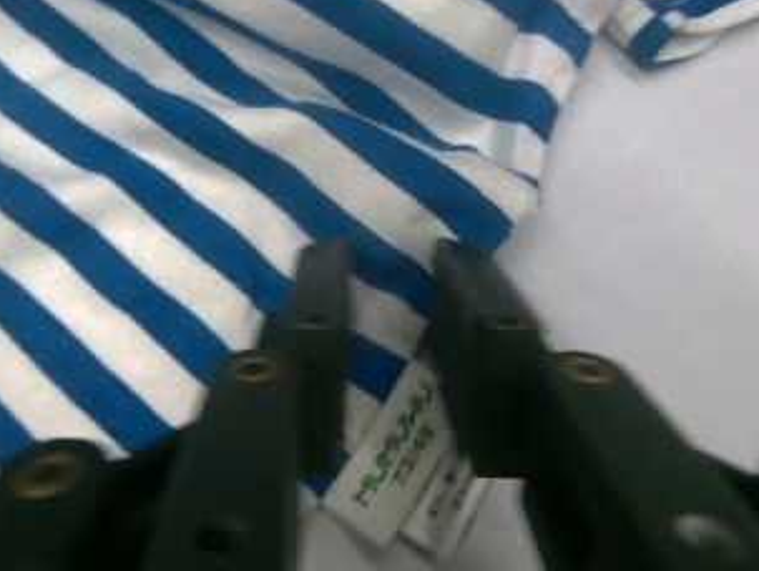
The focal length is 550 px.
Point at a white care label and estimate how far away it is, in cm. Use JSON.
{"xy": [370, 499], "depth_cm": 9.2}
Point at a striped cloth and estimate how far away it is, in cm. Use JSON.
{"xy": [104, 129], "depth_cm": 10.2}
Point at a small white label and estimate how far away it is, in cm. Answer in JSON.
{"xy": [438, 526], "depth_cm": 9.7}
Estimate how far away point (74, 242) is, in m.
0.096
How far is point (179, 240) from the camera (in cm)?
9.5
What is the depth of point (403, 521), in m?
0.096
